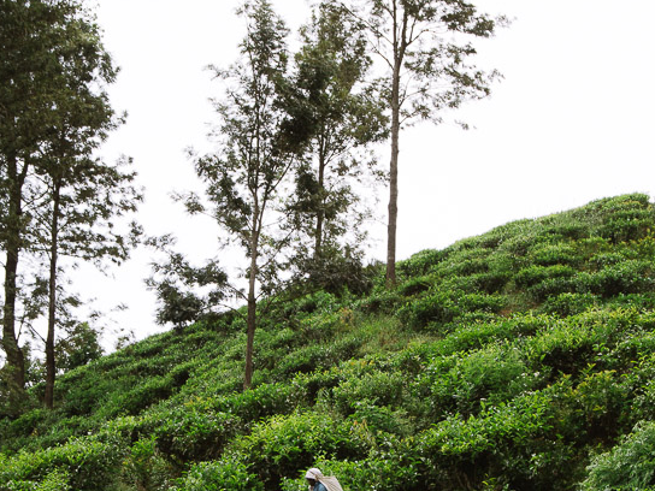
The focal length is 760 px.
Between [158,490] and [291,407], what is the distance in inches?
144

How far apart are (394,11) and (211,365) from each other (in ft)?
44.6

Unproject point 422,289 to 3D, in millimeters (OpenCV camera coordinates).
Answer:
(3007, 1412, 24456)

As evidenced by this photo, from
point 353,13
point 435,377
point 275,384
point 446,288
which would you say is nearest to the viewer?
point 435,377

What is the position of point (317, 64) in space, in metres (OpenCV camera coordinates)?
(-0.28, -4.82, 20.39)

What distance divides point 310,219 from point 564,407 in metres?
11.1

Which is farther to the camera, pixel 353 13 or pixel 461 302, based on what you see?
pixel 353 13

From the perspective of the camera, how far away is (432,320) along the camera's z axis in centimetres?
2092

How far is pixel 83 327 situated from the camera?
2712cm

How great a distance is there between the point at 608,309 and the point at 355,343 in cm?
691

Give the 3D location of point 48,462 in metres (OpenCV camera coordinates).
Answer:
(-5.95, 4.64, 16.14)

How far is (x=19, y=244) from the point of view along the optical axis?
80.8ft

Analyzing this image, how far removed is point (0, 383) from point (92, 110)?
9875mm

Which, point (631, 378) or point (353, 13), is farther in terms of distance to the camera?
point (353, 13)

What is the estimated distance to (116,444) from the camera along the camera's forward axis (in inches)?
653

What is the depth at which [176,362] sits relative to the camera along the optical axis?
28.0 meters

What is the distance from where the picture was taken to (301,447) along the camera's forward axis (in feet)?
46.1

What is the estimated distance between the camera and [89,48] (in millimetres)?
27207

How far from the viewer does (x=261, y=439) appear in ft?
47.9

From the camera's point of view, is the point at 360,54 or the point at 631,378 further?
the point at 360,54

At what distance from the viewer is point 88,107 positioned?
2647 cm

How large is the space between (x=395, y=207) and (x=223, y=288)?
770cm

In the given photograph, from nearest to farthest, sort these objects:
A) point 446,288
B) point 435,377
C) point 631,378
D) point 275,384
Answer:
point 631,378, point 435,377, point 275,384, point 446,288
